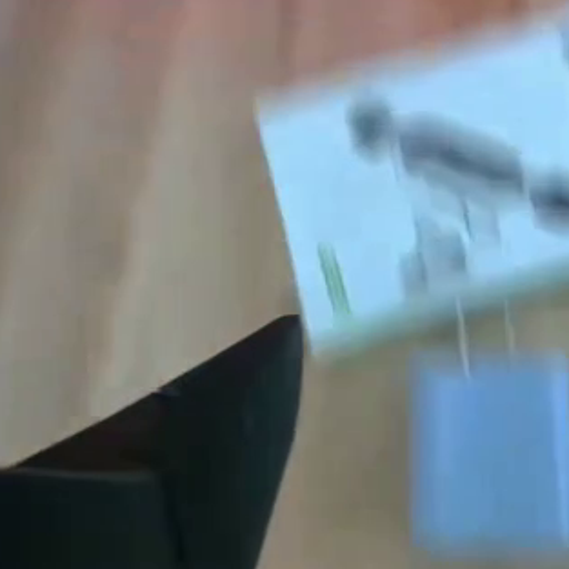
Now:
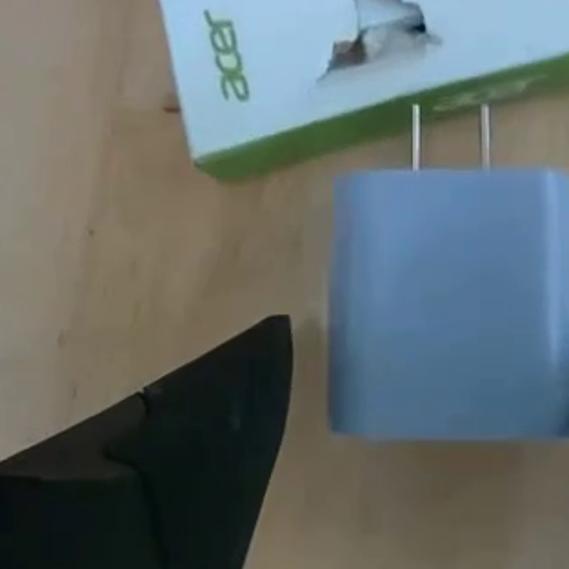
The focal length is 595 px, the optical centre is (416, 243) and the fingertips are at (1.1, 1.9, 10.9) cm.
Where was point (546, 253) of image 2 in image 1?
[554, 427]
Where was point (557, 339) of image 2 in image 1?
[564, 483]
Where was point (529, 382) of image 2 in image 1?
[548, 511]
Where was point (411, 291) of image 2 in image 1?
[465, 453]
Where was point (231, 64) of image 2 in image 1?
[336, 280]
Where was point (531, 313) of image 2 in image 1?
[546, 469]
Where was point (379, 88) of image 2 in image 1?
[436, 295]
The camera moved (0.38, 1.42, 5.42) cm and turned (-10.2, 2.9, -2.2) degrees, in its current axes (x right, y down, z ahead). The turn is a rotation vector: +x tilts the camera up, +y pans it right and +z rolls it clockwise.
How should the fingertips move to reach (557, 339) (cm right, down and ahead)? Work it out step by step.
In image 1: (564, 483)
Lens distortion: small
With the camera's turn undone = (564, 483) rotated by (10.2, -2.9, 2.2) degrees = (519, 370)
Disparity in x = 519 - 557 = -38 px
Pixels from centre = 519 - 416 = 103 px
Depth = (focal length · move right - pixels from centre · move ahead) / disparity = (595 · 0.38 - 103 · 5.42) / (-38) = (226.1 - 558.26) / (-38) = -332.16 / (-38) = 8.7 cm
Right of the camera = (x - centre x) · depth / focal length = (557 - 416) · 8.7 / 595 = 2.1 cm
Down from the camera = (y - centre y) · depth / focal length = (339 - 243) · 8.7 / 595 = 1.4 cm
From the fingertips = (right, down, depth) - fingertips = (2.1, 1.4, 8.7) - (1.1, 1.9, 10.9) = (1.0, -0.5, -2.2) cm
If I closed now, would that point be between the fingertips? maybe
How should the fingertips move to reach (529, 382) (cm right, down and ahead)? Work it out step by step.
In image 1: (548, 511)
Lens distortion: small
With the camera's turn undone = (548, 511) rotated by (10.2, -2.9, 2.2) degrees = (502, 394)
Disparity in x = 502 - 529 = -27 px
Pixels from centre = 502 - 416 = 86 px
Depth = (focal length · move right - pixels from centre · move ahead) / disparity = (595 · 0.38 - 86 · 5.42) / (-27) = (226.1 - 466.12) / (-27) = -240.02 / (-27) = 8.9 cm
Right of the camera = (x - centre x) · depth / focal length = (529 - 416) · 8.9 / 595 = 1.7 cm
Down from the camera = (y - centre y) · depth / focal length = (382 - 243) · 8.9 / 595 = 2.1 cm
From the fingertips = (right, down, depth) - fingertips = (1.7, 2.1, 8.9) - (1.1, 1.9, 10.9) = (0.6, 0.2, -2.0) cm
If I closed now, would that point be between the fingertips? yes
